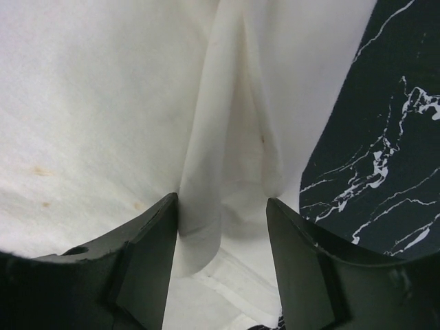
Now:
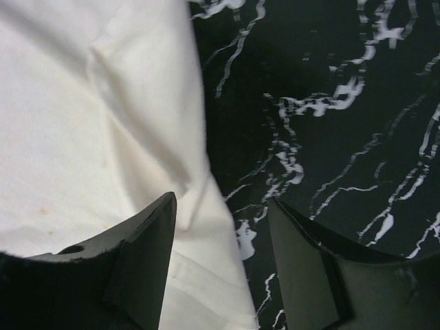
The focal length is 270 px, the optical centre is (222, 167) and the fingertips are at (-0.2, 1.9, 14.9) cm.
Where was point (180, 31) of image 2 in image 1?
out of view
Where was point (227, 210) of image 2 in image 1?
[296, 205]
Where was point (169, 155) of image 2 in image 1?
[267, 131]
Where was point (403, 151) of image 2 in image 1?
out of view
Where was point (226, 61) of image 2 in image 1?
[387, 18]
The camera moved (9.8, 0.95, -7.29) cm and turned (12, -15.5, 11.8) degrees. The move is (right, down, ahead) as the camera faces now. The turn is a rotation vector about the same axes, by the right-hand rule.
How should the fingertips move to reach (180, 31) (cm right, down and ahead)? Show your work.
Match in image 1: out of view, so can't triangulate
Depth ≈ 17.0 cm
Right of the camera = (x - centre x) * depth / focal length = (180 - 222) * 17.0 / 270 = -2.6 cm
Down from the camera = (y - centre y) * depth / focal length = (31 - 167) * 17.0 / 270 = -8.6 cm
Offset = (right, down, depth) - fingertips = (-2.6, -8.6, 17.0) - (-0.2, 1.9, 14.9) = (-2.4, -10.5, 2.1) cm
Between the fingers? no
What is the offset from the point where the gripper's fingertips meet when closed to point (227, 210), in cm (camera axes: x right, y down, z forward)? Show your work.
Match in image 1: (296, 205)
Lens distortion: small
With the camera's turn undone = (296, 205) rotated by (-12, 15.5, -11.8) degrees = (404, 247)
Shift in x = 404 - 227 = 177 px
Pixels from centre = 404 - 222 = 182 px
Depth = (focal length * move right - pixels from centre * move ahead) / shift = (270 * 9.8 - 182 * (-7.29)) / 177 = (2646 - (-1326.78)) / 177 = 3972.78 / 177 = 22.4 cm
Right of the camera = (x - centre x) * depth / focal length = (227 - 222) * 22.4 / 270 = 0.4 cm
Down from the camera = (y - centre y) * depth / focal length = (210 - 167) * 22.4 / 270 = 3.6 cm
Offset = (right, down, depth) - fingertips = (0.4, 3.6, 22.4) - (-0.2, 1.9, 14.9) = (0.6, 1.7, 7.5) cm
Between the fingers? no
